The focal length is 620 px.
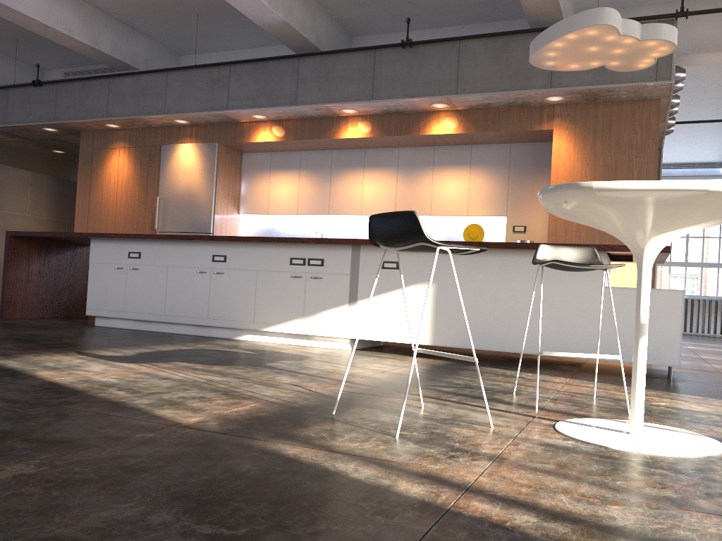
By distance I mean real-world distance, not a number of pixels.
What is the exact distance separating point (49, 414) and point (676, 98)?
755 centimetres

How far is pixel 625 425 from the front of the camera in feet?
8.77

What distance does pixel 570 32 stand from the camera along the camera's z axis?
4.93 metres

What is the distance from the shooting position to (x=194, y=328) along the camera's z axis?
6080 mm

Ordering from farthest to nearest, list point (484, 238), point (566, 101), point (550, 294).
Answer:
point (484, 238), point (566, 101), point (550, 294)

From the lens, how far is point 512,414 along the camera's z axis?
110 inches

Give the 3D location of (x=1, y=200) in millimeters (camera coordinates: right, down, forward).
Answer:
(-5901, -1282, 9548)

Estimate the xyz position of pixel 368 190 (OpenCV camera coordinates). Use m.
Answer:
(-0.26, -1.25, 8.30)

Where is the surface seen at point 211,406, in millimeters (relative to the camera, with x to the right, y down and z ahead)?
(-726, 508, 2581)

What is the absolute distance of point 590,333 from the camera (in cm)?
467

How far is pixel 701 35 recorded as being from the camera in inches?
271

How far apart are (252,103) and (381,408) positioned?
600 cm

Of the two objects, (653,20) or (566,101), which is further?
(566,101)

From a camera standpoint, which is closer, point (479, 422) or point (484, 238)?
point (479, 422)

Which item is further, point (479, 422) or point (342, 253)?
point (342, 253)

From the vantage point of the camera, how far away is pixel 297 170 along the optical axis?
8.71 metres

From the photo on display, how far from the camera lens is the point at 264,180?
29.2 feet

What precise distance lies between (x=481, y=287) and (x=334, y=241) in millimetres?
1319

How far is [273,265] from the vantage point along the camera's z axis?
5.70m

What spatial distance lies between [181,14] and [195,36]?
2.24 ft

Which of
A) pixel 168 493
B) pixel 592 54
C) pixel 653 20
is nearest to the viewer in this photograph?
pixel 168 493

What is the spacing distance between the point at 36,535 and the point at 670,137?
13.4 metres

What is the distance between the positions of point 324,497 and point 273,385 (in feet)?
5.77
